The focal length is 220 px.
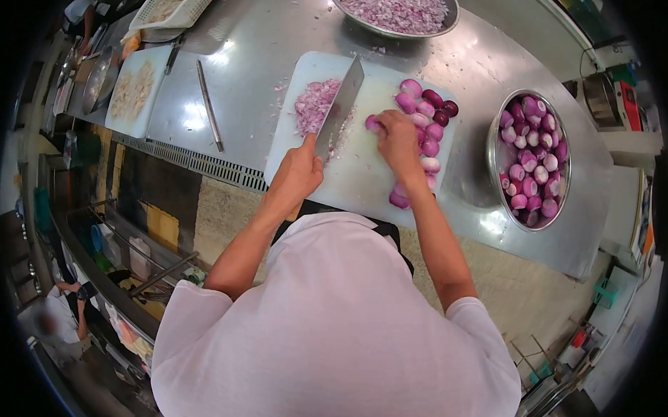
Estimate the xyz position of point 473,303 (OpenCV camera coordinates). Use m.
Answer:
(0.213, 0.146, 0.262)

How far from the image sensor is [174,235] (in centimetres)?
156.7

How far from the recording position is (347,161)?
0.459 m

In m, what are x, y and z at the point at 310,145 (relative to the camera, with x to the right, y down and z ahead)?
(-0.037, -0.098, 0.334)

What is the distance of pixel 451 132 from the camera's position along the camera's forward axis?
16.98 inches

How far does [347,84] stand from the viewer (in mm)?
361

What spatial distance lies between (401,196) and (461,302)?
0.244 meters

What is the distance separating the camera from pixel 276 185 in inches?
12.95

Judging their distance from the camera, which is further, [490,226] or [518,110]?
[490,226]

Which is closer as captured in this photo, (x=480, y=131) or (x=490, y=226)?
(x=480, y=131)

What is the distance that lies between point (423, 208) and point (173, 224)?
1960 mm

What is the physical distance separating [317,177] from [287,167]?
4.9 centimetres

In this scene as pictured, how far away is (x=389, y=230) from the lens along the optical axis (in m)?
0.463

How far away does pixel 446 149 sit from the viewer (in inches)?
17.35

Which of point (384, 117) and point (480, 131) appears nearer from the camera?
point (384, 117)

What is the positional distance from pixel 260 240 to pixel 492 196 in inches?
22.45

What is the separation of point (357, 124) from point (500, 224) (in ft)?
1.615

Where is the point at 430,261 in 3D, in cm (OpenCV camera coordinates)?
(17.7, 9.9, 36.7)

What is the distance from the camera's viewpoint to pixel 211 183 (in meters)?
1.458

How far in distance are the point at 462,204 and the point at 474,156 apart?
12.8 centimetres

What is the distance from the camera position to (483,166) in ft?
1.531
